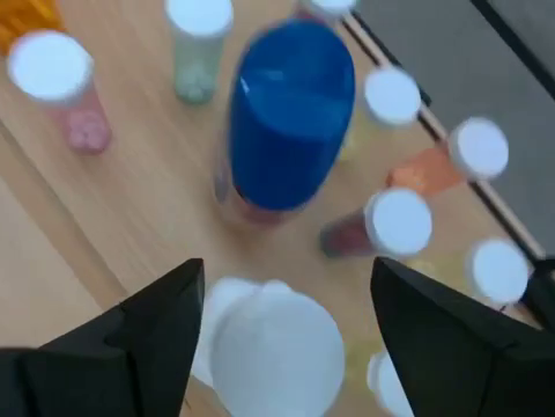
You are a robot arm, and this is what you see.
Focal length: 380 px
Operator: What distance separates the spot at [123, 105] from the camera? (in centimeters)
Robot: Roughly 19.1 cm.
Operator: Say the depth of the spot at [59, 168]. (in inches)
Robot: About 7.0 in.
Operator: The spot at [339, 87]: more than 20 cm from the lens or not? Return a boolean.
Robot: false
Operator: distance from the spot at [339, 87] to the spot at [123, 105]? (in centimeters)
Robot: It comes to 12.5 cm.
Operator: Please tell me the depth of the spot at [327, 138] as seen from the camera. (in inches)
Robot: Roughly 4.5 in.
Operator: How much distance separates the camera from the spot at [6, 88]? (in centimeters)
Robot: Somewhere near 17.8 cm.
